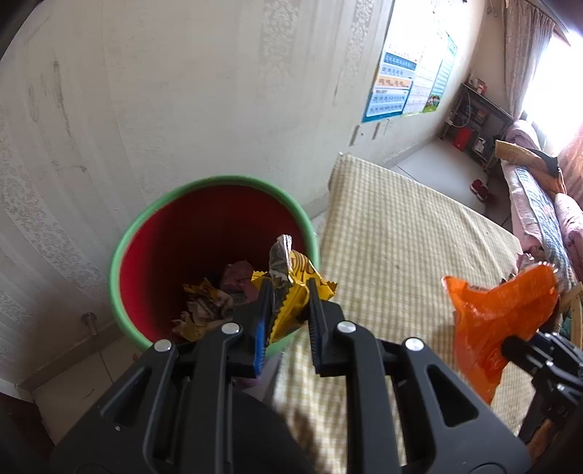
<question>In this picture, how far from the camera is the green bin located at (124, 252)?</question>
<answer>Its depth is about 21.9 cm.</answer>
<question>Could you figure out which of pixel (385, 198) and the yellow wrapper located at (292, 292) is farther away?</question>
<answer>Pixel (385, 198), I'd say.</answer>
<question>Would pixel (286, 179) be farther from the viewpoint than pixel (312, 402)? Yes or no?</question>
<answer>yes</answer>
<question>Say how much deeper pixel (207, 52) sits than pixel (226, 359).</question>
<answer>18.7 cm more distance.</answer>
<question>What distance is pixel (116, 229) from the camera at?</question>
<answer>34.3 cm or so.</answer>
